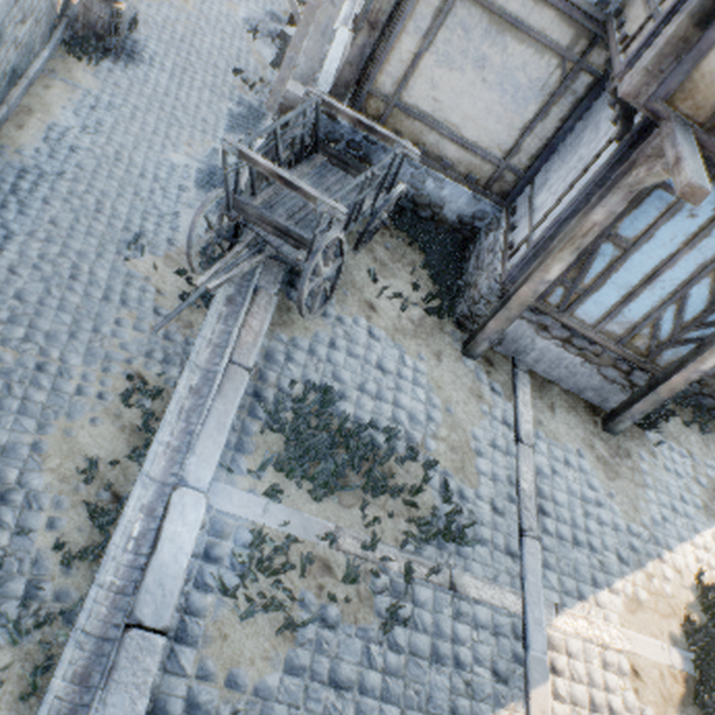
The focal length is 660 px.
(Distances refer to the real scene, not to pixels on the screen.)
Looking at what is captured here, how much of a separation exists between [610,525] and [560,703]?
2.78m

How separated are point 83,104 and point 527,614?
12879mm

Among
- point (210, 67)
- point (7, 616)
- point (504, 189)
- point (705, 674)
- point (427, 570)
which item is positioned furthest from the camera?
point (210, 67)

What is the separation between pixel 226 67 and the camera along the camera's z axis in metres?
17.9

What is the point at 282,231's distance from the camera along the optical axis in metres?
8.48

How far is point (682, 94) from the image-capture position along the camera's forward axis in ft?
23.1

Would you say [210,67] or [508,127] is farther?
[210,67]

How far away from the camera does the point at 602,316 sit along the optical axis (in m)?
9.39

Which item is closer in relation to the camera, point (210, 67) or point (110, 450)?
point (110, 450)

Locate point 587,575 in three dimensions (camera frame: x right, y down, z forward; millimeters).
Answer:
(2910, 2745, 8218)

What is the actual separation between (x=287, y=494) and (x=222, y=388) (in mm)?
1344

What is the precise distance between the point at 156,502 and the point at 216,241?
153 inches

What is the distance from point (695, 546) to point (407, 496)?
4.87 metres

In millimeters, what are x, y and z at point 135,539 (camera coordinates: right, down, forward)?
(-1989, 1647, 6009)

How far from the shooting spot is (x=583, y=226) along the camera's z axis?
26.1 feet

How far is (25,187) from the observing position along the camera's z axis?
11.0 metres

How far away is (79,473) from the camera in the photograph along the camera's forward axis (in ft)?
24.9

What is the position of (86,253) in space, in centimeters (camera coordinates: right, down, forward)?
(-420, -160, 1048)

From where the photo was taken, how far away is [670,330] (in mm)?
9313

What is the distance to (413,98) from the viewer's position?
32.5 feet

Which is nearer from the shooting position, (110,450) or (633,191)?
(633,191)

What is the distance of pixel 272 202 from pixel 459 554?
16.9ft

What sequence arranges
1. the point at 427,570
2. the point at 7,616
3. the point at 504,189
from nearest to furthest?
the point at 7,616 < the point at 427,570 < the point at 504,189
